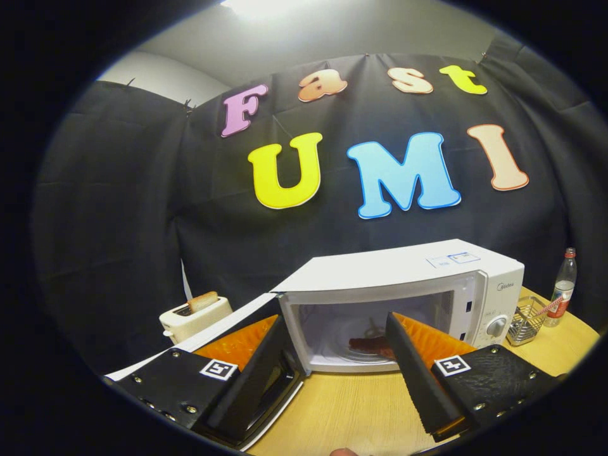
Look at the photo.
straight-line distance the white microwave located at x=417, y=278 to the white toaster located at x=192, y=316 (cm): 47.0
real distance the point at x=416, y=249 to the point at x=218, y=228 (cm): 72.5
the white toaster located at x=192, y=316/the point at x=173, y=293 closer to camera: white toaster located at x=192, y=316
